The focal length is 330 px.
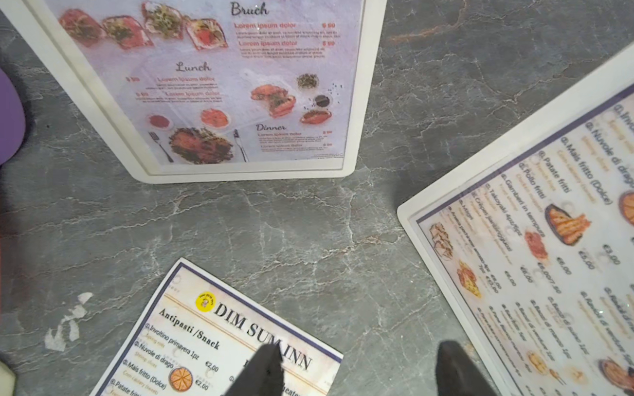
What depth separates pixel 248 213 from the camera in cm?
27.1

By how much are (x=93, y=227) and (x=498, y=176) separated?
11.16 inches

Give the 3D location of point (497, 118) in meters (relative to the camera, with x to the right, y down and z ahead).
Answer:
(0.175, -0.072, 0.295)

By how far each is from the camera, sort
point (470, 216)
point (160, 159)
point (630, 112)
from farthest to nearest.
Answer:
point (160, 159) → point (470, 216) → point (630, 112)

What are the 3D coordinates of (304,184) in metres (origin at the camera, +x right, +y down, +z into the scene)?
(-0.009, -0.012, 0.277)

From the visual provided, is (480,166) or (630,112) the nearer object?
(630,112)

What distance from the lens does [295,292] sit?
0.260 m

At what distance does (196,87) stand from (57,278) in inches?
6.82

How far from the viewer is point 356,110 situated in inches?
8.20

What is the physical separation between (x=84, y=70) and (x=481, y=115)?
0.301m

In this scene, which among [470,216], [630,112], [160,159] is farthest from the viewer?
[160,159]

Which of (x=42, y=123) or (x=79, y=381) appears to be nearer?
(x=79, y=381)

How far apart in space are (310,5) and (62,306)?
25.4 centimetres

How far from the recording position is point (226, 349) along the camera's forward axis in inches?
9.82

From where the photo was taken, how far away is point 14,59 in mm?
290

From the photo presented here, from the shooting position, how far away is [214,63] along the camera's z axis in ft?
0.583

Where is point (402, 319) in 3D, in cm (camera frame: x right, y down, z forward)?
(6.8, 8.9, 25.8)

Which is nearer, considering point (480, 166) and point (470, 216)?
point (480, 166)

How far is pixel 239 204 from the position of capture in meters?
0.272

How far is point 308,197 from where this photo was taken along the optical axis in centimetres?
27.4

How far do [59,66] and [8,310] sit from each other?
17.3 centimetres

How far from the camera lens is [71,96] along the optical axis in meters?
0.193

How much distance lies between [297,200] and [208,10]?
0.495 feet
